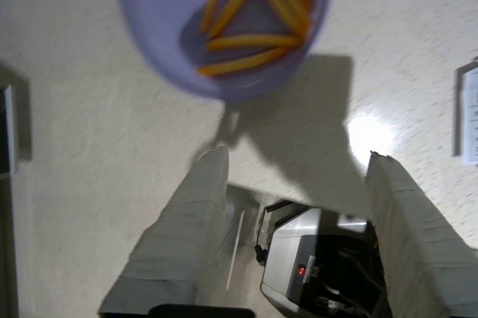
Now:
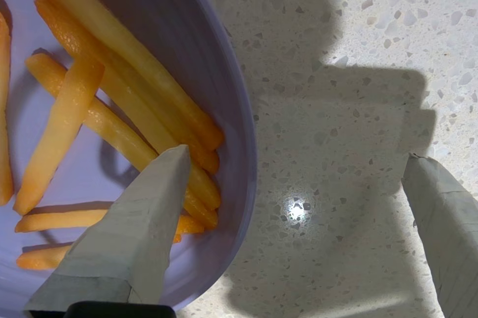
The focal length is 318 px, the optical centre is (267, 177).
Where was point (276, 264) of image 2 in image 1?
[326, 83]
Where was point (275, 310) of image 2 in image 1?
[322, 120]
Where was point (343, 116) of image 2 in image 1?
out of view
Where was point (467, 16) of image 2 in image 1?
out of view
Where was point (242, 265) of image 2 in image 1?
[307, 84]
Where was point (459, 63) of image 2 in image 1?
out of view
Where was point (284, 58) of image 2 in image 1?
out of view
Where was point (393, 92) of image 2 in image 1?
out of view
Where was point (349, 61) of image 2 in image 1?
out of view
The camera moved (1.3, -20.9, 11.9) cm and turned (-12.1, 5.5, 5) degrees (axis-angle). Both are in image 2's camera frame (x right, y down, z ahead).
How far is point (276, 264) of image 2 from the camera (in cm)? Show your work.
Match in image 1: (326, 83)
Lens distortion: small
With the camera's turn undone = (326, 83) rotated by (12.1, -5.5, -5) degrees = (287, 2)
Shift in y = 2 − 264 = -262 px
Pixels from centre = 2 − 177 = -175 px
Depth = (focal length × move down − pixels from centre × move ahead) / shift = (318 × (-20.9) − (-175) × 11.9) / (-262) = (-6646.2 − (-2082.5)) / (-262) = -4563.7 / (-262) = 17.4 cm
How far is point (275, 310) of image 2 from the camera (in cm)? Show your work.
Match in image 1: (322, 120)
Lens distortion: small
With the camera's turn undone = (322, 120) rotated by (12.1, -5.5, -5) degrees = (285, 44)
Shift in y = 44 − 310 = -266 px
Pixels from centre = 44 − 177 = -133 px
Depth = (focal length × move down − pixels from centre × move ahead) / shift = (318 × (-20.9) − (-133) × 11.9) / (-266) = (-6646.2 − (-1582.7)) / (-266) = -5063.5 / (-266) = 19.0 cm
